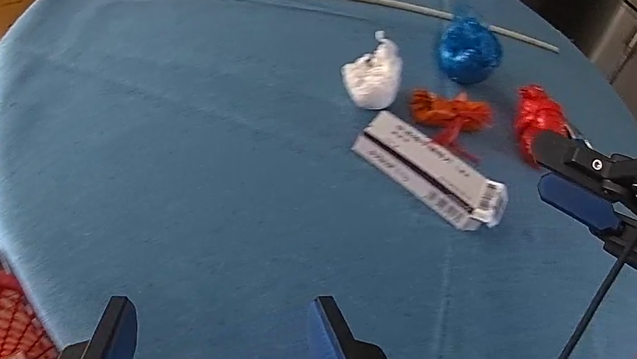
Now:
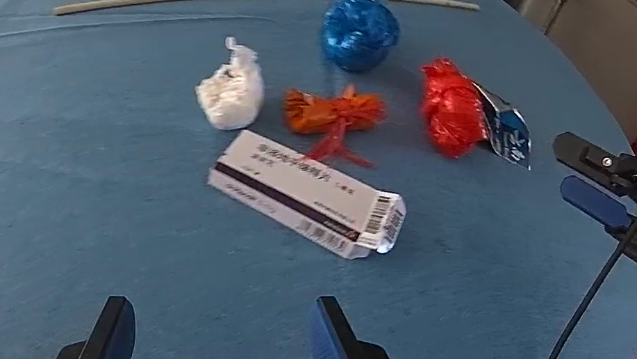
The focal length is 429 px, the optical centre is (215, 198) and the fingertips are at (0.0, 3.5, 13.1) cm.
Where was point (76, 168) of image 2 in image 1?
[232, 115]
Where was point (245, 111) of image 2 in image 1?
[386, 95]
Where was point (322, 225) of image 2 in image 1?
[446, 196]
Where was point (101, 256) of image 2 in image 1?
[259, 191]
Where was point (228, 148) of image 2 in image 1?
[372, 122]
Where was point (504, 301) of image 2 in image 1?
[570, 290]
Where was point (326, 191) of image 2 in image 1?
[449, 171]
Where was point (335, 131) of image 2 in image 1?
[452, 127]
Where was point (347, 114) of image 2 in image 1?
[463, 114]
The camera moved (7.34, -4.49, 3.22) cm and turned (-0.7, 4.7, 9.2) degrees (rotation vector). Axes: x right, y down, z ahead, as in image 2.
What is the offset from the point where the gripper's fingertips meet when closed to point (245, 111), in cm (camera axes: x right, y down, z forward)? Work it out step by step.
In image 1: (386, 95)
Lens distortion: too large to triangulate
Depth by eye ≈ 29.8 cm
Right of the camera = (x - centre x) * depth / focal length = (245 - 215) * 29.8 / 429 = 2.1 cm
Down from the camera = (y - centre y) * depth / focal length = (111 - 198) * 29.8 / 429 = -6.0 cm
Offset = (right, down, depth) - fingertips = (2.1, -6.0, 29.8) - (0.0, 3.5, 13.1) = (2.1, -9.5, 16.7) cm
Would closing now pinch that exact spot? no
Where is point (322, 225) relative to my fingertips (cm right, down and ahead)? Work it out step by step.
In image 1: (446, 196)
Lens distortion: too large to triangulate
Depth by eye ≈ 25.5 cm
Right of the camera = (x - centre x) * depth / focal length = (322 - 215) * 25.5 / 429 = 6.4 cm
Down from the camera = (y - centre y) * depth / focal length = (225 - 198) * 25.5 / 429 = 1.6 cm
Offset = (right, down, depth) - fingertips = (6.4, 1.6, 25.5) - (0.0, 3.5, 13.1) = (6.4, -1.9, 12.4) cm
Would closing now pinch that exact spot? no
